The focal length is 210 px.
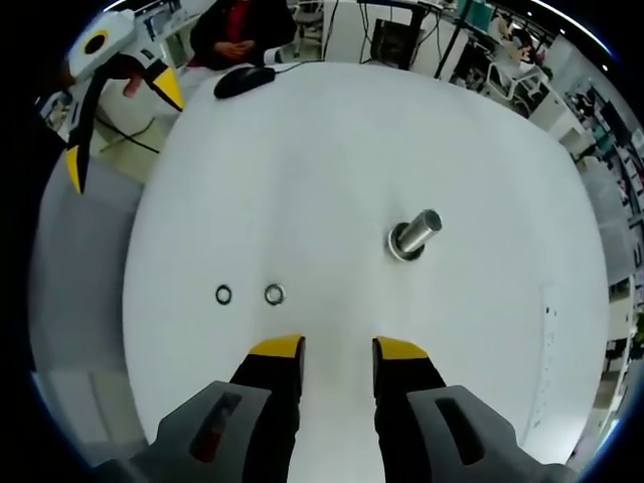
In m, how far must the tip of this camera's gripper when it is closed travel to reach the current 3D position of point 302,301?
0.063

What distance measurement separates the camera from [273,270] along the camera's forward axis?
0.187 meters

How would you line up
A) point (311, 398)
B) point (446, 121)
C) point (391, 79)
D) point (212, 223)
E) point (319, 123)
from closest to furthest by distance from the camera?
point (311, 398) < point (212, 223) < point (319, 123) < point (446, 121) < point (391, 79)

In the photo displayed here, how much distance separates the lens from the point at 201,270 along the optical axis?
18.3 cm

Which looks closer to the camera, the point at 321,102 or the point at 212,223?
the point at 212,223

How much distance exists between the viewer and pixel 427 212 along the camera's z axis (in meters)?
0.137

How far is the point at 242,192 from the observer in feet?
0.686

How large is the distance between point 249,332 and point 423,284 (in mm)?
167

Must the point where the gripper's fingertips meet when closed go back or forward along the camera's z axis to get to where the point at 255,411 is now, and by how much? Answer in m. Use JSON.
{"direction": "back", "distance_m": 0.076}

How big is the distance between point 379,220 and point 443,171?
120 millimetres

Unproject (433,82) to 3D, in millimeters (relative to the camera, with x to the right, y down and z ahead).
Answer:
(215, -342, 306)

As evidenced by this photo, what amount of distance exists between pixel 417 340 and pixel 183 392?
24.4 cm

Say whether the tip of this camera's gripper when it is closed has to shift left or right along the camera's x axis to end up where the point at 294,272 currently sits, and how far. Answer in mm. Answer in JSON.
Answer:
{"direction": "left", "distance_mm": 36}

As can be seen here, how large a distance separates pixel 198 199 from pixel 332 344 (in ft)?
0.679

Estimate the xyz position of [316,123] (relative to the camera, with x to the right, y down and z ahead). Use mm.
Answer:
(-17, -159, 243)

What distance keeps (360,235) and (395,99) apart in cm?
24.9

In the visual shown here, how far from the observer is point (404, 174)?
225 mm

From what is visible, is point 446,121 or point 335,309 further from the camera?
point 446,121

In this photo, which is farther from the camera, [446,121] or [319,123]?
[446,121]

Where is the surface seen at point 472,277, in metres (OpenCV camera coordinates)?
(0.154, 0.033, 0.193)

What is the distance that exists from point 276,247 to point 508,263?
27.6cm

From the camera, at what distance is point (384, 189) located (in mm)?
217

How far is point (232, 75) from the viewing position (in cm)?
23.7

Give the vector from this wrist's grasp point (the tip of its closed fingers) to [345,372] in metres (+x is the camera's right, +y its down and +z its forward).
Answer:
(0.010, 0.049, 0.038)

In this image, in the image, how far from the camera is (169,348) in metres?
0.156

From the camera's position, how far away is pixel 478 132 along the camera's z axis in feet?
0.879

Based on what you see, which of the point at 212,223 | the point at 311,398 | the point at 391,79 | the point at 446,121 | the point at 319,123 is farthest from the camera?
the point at 391,79
